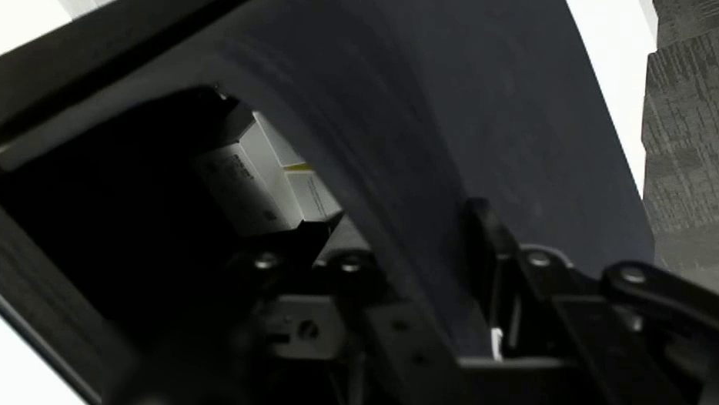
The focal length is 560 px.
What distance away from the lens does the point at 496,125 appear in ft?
0.724

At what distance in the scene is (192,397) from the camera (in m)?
0.086

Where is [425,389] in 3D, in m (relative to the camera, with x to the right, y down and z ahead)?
(0.009, 0.026, 0.082)

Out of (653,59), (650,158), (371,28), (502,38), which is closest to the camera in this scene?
(371,28)

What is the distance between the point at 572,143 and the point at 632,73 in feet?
1.856

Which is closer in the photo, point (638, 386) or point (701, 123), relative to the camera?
point (638, 386)

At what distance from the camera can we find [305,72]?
0.139 meters

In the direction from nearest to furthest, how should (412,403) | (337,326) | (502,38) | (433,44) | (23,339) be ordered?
(412,403), (337,326), (23,339), (433,44), (502,38)

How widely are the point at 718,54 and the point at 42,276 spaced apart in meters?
1.414

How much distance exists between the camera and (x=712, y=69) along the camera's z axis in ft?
4.100

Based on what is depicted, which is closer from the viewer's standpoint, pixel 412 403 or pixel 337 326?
pixel 412 403

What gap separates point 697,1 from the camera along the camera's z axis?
1.180 m

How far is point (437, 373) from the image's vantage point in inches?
3.36

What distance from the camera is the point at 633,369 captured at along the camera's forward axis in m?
0.088

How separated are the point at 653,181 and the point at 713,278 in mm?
347

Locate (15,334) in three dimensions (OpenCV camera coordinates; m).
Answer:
(-0.090, 0.035, 0.147)

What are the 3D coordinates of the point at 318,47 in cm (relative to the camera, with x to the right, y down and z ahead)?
(-1.1, -4.1, 14.6)

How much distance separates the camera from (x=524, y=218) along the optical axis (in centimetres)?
21.9

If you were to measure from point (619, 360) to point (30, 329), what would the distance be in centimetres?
13.9

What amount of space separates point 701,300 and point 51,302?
15.6 cm

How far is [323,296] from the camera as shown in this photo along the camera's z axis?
0.112 meters

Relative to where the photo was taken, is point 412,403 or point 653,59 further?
point 653,59

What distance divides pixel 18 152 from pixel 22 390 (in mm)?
63
